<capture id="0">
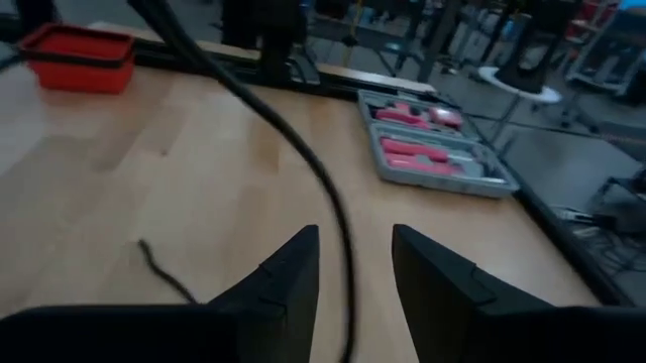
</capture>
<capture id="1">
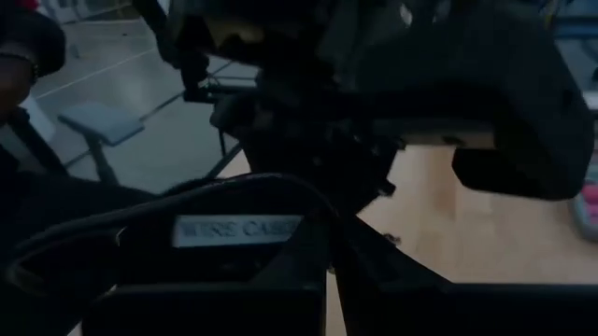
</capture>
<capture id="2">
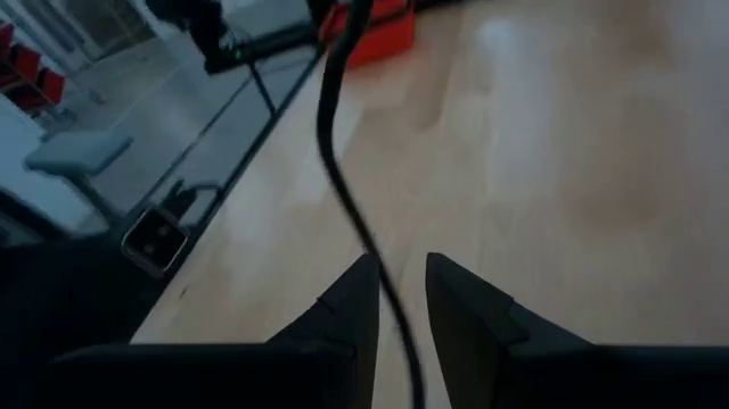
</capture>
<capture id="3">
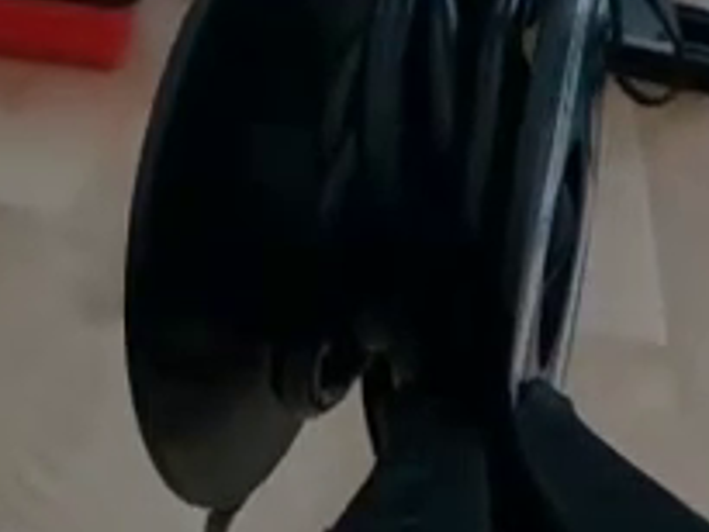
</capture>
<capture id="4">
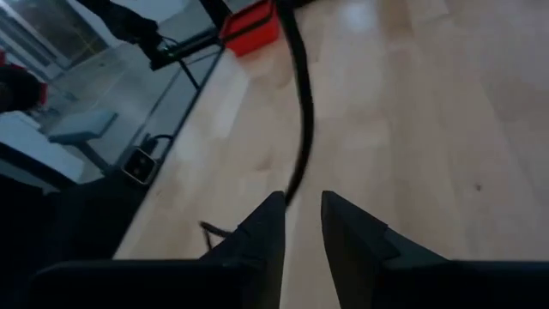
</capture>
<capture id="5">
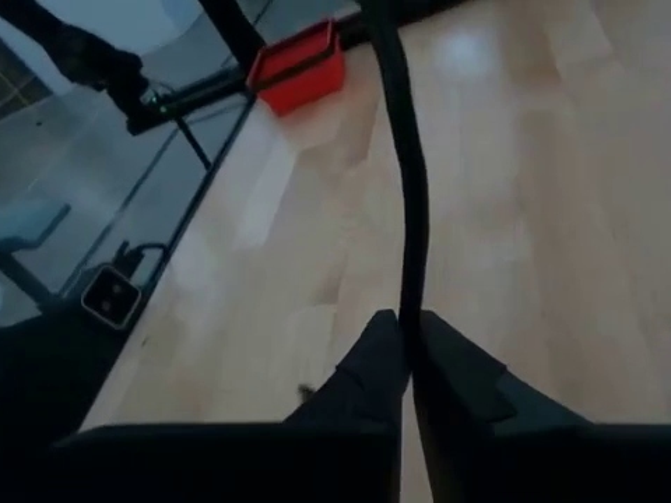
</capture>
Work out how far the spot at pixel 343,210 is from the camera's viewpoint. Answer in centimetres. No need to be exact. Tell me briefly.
About 38 cm from the camera.
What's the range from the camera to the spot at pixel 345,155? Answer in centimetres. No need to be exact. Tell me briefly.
Estimated at 43 cm.
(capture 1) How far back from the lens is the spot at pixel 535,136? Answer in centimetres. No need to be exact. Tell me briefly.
Around 7 cm.
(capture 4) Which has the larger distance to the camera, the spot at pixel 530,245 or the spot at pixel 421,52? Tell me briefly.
The spot at pixel 421,52.
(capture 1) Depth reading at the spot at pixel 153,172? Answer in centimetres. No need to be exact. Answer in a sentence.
I'd say 186 cm.
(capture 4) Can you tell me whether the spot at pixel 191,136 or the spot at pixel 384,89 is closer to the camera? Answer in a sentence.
The spot at pixel 384,89 is closer to the camera.
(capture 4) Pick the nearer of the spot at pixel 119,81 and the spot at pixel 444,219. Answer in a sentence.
That's the spot at pixel 444,219.
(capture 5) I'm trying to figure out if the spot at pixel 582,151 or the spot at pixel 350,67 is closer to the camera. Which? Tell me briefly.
The spot at pixel 582,151, I think.
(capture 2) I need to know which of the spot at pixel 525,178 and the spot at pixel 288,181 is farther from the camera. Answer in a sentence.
The spot at pixel 288,181 is more distant.
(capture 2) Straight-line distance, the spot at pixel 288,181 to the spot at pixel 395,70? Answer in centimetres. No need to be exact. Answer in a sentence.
My estimate is 18 cm.
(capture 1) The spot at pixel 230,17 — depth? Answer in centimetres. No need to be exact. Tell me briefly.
11 cm.
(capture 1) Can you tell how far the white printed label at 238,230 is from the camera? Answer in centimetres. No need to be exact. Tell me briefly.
Estimated at 12 cm.
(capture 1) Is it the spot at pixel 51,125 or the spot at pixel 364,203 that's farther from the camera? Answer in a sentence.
That would be the spot at pixel 51,125.
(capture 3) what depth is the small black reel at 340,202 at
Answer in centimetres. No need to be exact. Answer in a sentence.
That's 12 cm.
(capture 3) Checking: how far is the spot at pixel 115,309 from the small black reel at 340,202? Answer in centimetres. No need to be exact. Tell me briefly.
Roughly 32 cm in a straight line.
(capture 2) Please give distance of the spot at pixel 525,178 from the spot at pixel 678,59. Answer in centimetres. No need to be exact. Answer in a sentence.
That's roughly 15 cm.
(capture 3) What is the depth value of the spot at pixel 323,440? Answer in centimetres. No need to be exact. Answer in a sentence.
I'd estimate 40 cm.
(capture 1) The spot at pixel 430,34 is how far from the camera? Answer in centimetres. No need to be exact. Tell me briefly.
Close to 7 cm.
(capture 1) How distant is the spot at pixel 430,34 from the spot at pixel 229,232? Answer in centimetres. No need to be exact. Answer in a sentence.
My estimate is 9 cm.
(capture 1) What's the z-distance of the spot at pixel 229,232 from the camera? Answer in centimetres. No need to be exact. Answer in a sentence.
I'd say 11 cm.
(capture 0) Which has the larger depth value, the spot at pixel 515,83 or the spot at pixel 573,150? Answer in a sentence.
The spot at pixel 573,150 is further.
